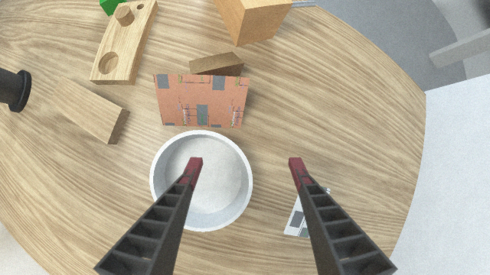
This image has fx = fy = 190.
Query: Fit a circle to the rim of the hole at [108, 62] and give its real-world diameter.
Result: 4cm
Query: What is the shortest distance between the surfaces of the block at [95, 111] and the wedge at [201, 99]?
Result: 5cm
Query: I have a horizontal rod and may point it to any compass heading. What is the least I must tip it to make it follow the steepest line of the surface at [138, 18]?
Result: 1°
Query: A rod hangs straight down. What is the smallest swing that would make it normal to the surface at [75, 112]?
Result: 0°
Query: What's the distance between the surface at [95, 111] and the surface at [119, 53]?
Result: 9cm
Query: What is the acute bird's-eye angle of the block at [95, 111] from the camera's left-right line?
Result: 24°
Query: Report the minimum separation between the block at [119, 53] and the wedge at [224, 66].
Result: 7cm
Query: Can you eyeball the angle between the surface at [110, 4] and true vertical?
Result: 0°
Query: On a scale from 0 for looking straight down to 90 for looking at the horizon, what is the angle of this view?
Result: 10°
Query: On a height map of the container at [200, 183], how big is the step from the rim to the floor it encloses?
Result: 4cm
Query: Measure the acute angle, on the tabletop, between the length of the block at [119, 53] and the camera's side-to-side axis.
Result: 85°
